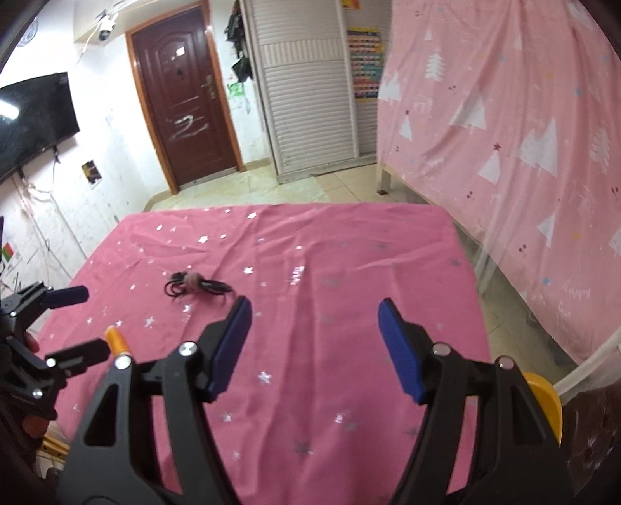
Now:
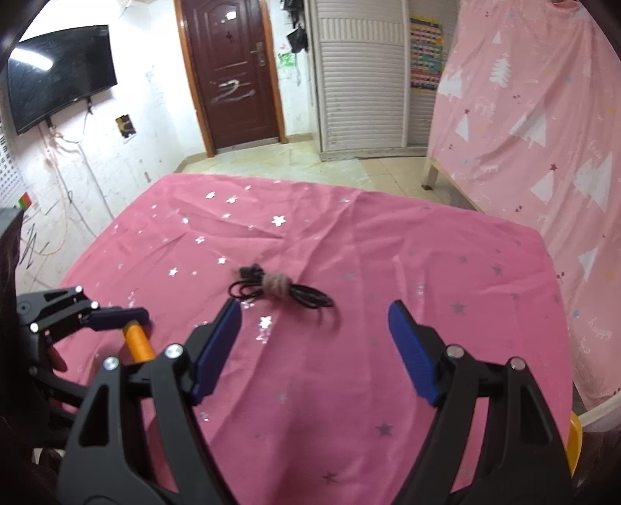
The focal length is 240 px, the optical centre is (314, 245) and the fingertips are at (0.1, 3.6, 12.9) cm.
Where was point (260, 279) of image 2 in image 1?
[182, 278]
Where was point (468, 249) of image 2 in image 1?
[355, 235]
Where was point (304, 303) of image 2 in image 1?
[211, 291]
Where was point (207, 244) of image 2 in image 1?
[156, 263]
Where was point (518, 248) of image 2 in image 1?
[411, 225]
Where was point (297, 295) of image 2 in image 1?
[206, 286]
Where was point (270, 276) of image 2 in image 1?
[189, 275]
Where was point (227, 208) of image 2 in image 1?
[170, 235]
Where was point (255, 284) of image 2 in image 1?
[180, 282]
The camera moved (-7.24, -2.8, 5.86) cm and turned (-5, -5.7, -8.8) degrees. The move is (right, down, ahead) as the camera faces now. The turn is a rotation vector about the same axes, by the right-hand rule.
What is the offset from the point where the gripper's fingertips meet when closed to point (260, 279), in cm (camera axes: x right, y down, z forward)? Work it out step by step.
In image 1: (182, 278)
Lens distortion: too large to triangulate
Estimated depth ≈ 16.7 cm
Right of the camera = (x - centre x) × depth / focal length = (260 - 314) × 16.7 / 240 = -3.8 cm
Down from the camera = (y - centre y) × depth / focal length = (279 - 245) × 16.7 / 240 = 2.4 cm
Offset = (right, down, depth) - fingertips = (-3.8, 2.4, 16.7) - (0.1, 3.6, 12.9) = (-3.9, -1.2, 3.8) cm
Between the fingers? no
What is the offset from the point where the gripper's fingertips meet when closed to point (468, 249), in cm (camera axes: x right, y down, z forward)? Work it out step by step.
In image 1: (355, 235)
Lens distortion: too large to triangulate
Estimated depth ≈ 18.8 cm
Right of the camera ≈ 14.1 cm
Down from the camera ≈ 0.4 cm
Offset = (right, down, depth) - fingertips = (14.1, 0.4, 18.8) - (0.1, 3.6, 12.9) = (14.0, -3.2, 5.9) cm
Between the fingers? no
